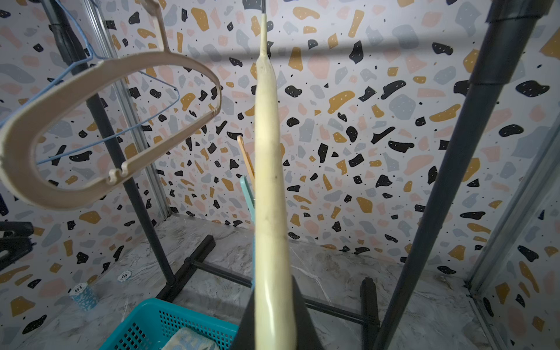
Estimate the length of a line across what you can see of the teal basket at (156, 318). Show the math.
Physical size: about 25.3 cm
Edges: (120, 324), (232, 324)
Apparent size = 232 - 120 = 112 px
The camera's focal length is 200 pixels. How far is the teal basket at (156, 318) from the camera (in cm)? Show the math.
Distance from the camera = focal length * physical size / apparent size = 200 * 25.3 / 112 = 45.2 cm
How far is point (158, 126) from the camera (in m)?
0.761
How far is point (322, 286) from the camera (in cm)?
59.0
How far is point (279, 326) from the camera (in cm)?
5.9
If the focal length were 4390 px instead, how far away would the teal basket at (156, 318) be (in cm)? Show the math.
Distance from the camera = focal length * physical size / apparent size = 4390 * 25.3 / 112 = 991.7 cm
